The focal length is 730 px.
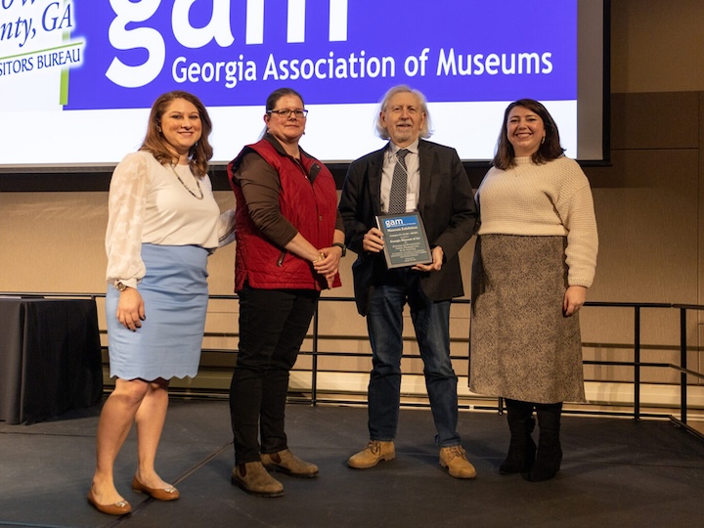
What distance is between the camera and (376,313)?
8.94 ft

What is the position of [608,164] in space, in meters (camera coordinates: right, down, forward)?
(1.48, -0.57, 4.23)

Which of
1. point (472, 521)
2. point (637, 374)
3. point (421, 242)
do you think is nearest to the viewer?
point (472, 521)

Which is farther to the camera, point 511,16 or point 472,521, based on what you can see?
point 511,16

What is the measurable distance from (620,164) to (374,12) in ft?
5.87

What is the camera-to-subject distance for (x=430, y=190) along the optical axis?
2.68 metres

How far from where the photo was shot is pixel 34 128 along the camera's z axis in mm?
4800

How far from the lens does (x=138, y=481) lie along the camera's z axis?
90.6 inches

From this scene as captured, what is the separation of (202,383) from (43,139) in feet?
6.35

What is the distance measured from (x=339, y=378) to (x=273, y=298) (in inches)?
101

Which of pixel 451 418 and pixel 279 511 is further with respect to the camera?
pixel 451 418

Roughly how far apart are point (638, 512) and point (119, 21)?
4.16m

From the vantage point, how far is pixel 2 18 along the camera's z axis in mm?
4902

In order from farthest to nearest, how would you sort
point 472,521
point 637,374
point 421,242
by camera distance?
1. point 637,374
2. point 421,242
3. point 472,521

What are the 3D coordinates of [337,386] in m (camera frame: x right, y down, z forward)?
(-0.09, 0.81, 4.80)

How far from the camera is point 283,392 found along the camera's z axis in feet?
8.34

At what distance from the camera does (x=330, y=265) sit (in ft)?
7.84

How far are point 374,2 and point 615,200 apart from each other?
6.33 feet

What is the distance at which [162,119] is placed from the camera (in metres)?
2.22

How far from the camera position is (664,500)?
7.89 feet

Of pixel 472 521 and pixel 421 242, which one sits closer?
pixel 472 521

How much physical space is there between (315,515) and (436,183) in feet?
4.08

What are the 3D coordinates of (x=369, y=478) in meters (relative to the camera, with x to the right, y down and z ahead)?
(0.06, 0.76, 2.59)
